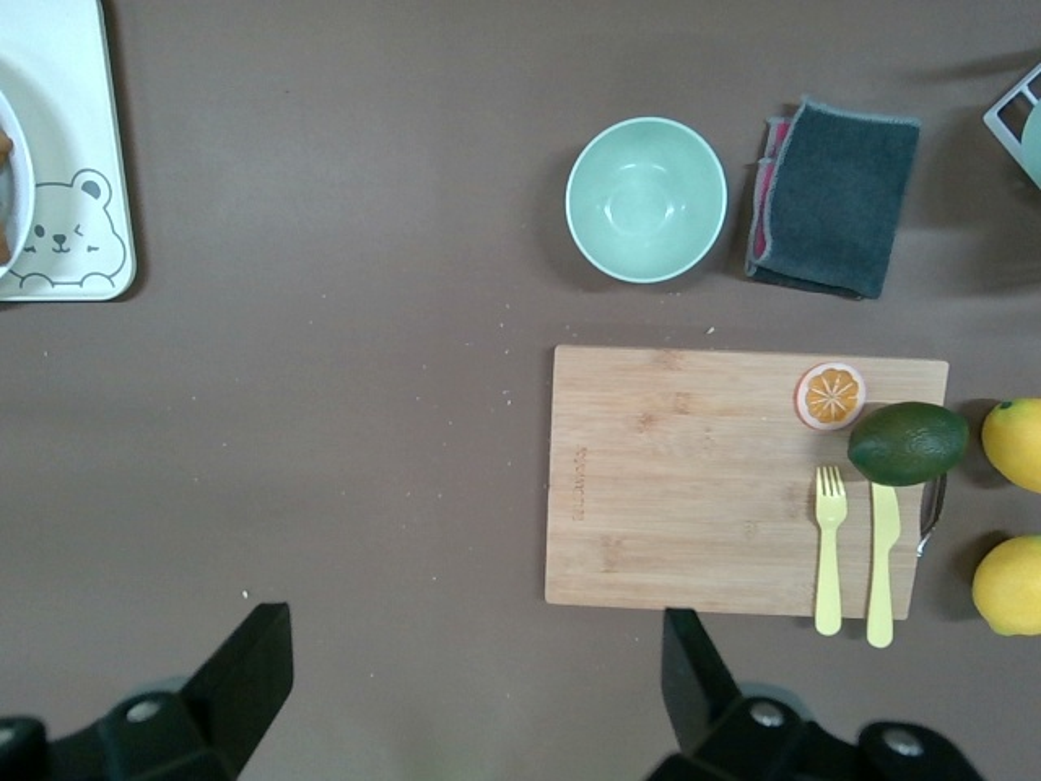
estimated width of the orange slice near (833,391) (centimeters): 6
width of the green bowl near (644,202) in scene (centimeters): 12
